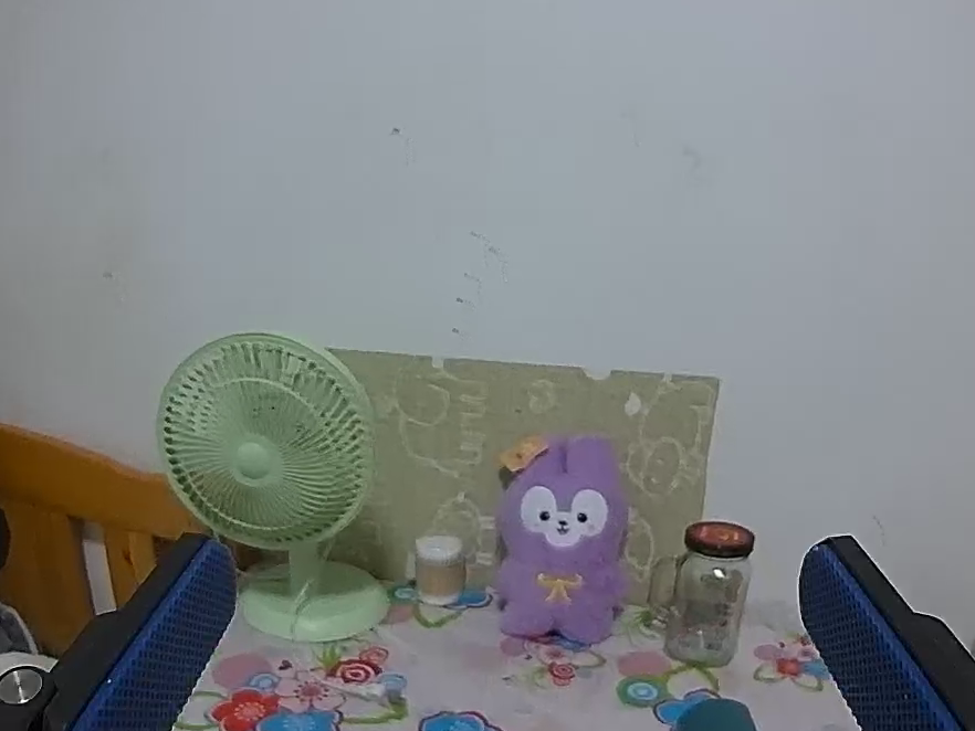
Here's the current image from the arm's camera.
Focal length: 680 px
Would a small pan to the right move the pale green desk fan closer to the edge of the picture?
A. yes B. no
A.

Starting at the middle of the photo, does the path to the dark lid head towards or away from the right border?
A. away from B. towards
B.

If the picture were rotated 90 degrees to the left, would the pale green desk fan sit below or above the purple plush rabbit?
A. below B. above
A.

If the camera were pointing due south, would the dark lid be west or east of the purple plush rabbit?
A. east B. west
B.

